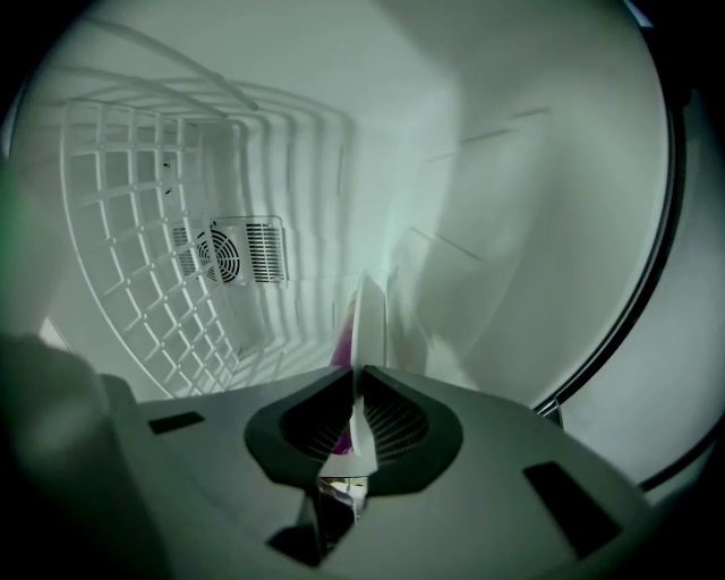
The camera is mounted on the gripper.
From the camera, how far is the surface at (245, 189)? Tell me briefly.
Around 169 millimeters.
From the camera's point of view, is the surface at (325, 327) more than 180 millimeters away? Answer yes or no.
yes
Let me know the depth of the surface at (288, 186). Tell me briefly.
It's 176 millimeters away.
Tell me the distance from the viewpoint to the surface at (253, 162). Tell me briefly.
Around 154 millimeters.
Depth reading at the surface at (255, 207)? Tell me briefly.
183 millimeters.
depth from camera for the surface at (340, 237)
Tell me briefly.
The camera is 213 millimeters from the surface at (340, 237).
How far back from the lens is the surface at (354, 199)? Tell me briefly.
It's about 190 millimeters away.
